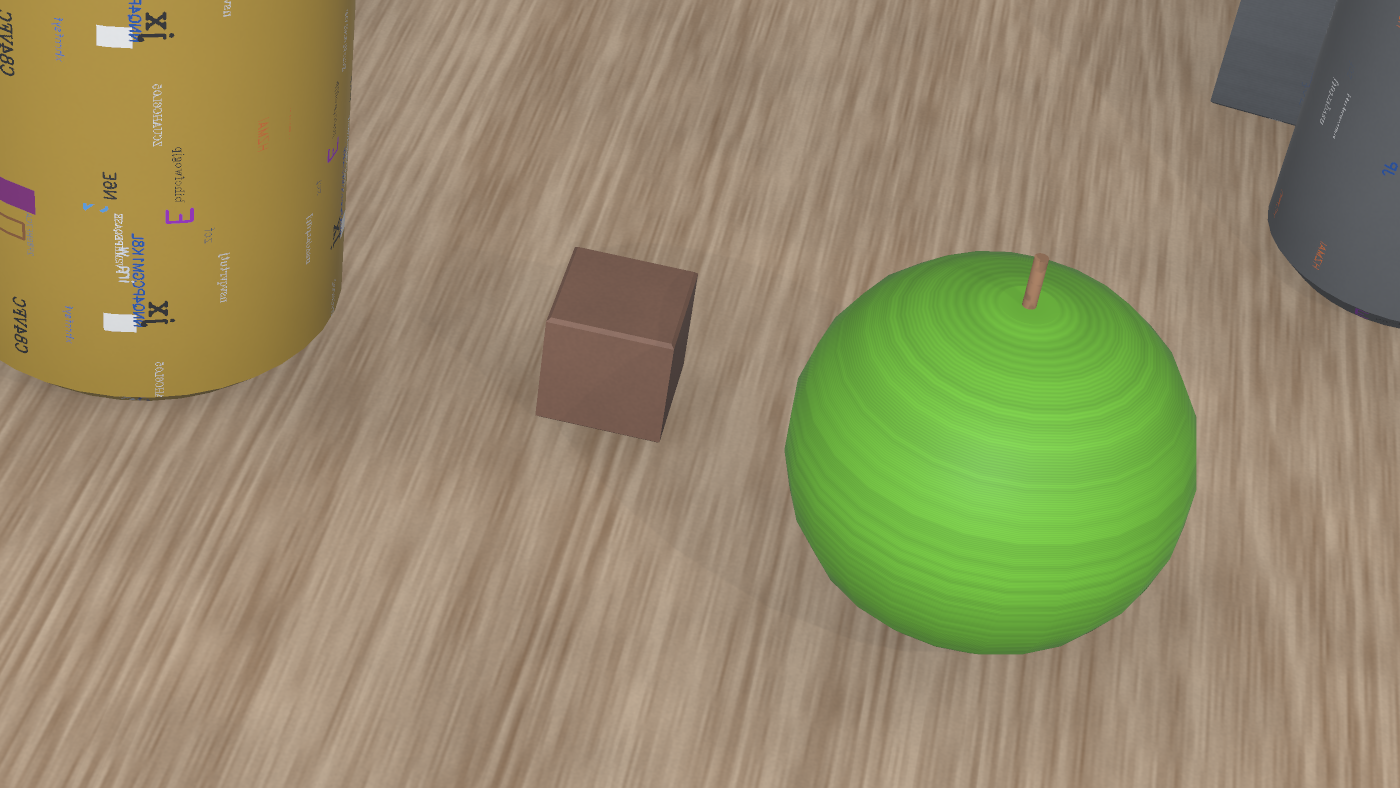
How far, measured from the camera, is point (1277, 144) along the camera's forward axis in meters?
0.62

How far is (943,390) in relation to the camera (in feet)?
1.42

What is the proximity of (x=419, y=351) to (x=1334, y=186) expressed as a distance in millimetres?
196

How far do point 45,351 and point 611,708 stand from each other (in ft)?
0.42

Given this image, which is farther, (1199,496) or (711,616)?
(1199,496)

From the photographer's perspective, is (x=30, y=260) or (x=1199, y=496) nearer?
(x=30, y=260)

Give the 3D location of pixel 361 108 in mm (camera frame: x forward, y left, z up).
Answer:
(581, 75, 64)

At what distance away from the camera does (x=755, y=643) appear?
18.46 inches

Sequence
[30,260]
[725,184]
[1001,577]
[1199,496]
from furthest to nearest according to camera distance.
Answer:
[725,184] → [1199,496] → [30,260] → [1001,577]

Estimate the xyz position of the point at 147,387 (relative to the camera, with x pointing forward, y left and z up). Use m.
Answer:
(0.488, 0.103, 0.001)

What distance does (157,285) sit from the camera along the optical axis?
0.47m

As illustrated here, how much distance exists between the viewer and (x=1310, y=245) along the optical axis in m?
0.56

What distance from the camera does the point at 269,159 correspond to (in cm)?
46.7

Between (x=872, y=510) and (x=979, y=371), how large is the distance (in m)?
0.03

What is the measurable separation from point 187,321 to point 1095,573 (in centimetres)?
17.2

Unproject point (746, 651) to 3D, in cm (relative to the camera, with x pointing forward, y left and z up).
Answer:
(46.7, -0.8, -4.6)

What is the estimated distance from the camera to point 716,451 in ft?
1.67

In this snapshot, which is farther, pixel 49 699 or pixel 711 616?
pixel 711 616

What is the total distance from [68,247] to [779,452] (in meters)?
0.14

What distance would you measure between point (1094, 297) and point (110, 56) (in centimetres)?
17.3

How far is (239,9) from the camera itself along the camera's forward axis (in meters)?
0.44

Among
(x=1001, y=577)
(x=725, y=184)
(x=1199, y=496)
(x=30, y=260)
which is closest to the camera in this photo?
(x=1001, y=577)

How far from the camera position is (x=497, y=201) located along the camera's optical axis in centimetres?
56.1
